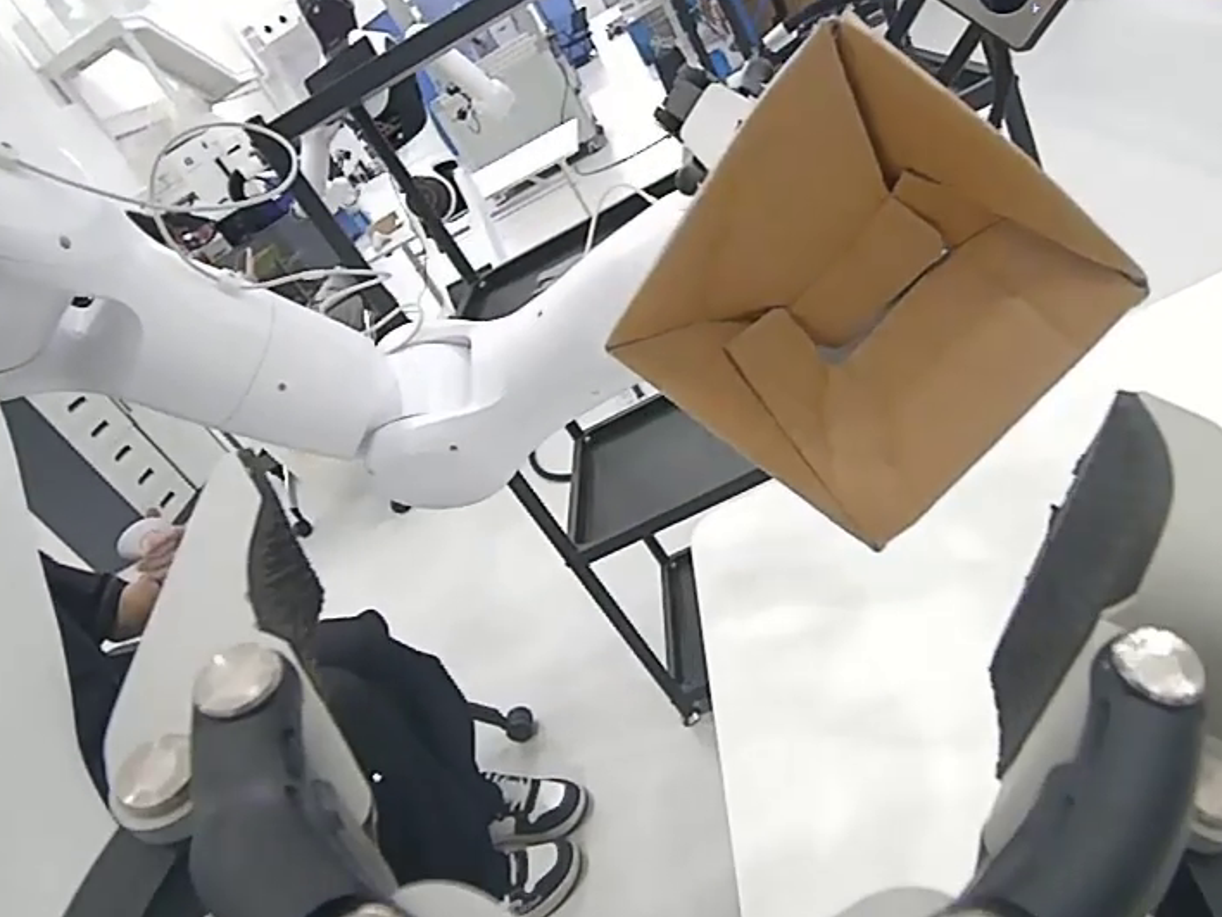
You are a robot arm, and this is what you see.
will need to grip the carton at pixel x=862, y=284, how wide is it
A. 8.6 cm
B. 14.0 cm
A.
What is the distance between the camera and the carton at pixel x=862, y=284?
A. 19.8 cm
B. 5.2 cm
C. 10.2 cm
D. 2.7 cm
A.
